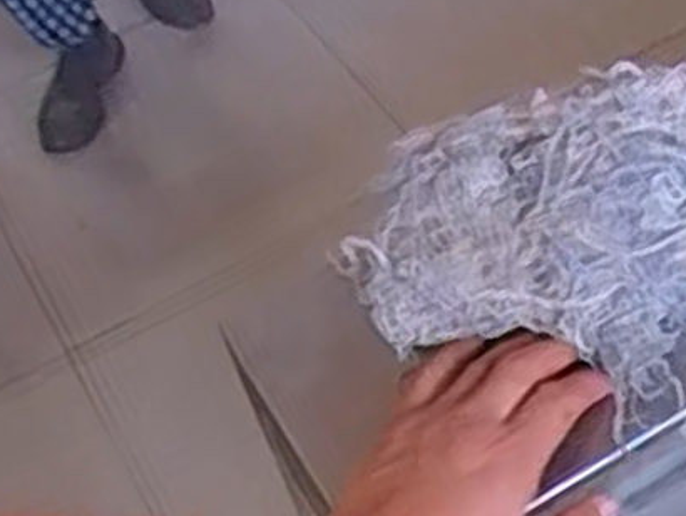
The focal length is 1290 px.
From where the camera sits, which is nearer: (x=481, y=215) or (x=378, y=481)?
(x=378, y=481)

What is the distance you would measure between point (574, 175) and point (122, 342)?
1232mm

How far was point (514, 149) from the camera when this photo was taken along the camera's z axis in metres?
0.61

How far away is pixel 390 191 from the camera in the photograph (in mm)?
632

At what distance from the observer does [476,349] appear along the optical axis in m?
0.59

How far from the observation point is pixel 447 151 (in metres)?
0.62

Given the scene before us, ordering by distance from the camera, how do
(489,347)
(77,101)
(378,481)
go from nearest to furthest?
(378,481), (489,347), (77,101)

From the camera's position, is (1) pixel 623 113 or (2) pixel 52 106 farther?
(2) pixel 52 106

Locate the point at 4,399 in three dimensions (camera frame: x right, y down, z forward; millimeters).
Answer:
(-454, 191, 1748)

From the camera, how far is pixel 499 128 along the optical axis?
613 mm

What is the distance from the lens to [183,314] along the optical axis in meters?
1.74

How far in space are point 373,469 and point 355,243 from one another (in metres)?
0.13

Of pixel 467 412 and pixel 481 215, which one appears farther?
pixel 481 215

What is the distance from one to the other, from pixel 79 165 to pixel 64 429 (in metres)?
0.55

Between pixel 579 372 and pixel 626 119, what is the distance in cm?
12.4

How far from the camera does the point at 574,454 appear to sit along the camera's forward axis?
1.811 ft

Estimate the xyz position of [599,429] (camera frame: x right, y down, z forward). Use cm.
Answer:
(11.3, 7.5, 55.9)

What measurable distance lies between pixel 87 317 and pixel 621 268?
129.1 centimetres

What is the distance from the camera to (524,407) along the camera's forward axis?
21.13 inches

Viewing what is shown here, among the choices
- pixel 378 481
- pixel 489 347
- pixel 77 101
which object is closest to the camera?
pixel 378 481

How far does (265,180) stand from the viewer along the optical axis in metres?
2.11

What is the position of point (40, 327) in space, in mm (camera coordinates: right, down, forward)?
(-409, 95, 1767)

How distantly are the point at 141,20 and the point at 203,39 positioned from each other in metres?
0.19
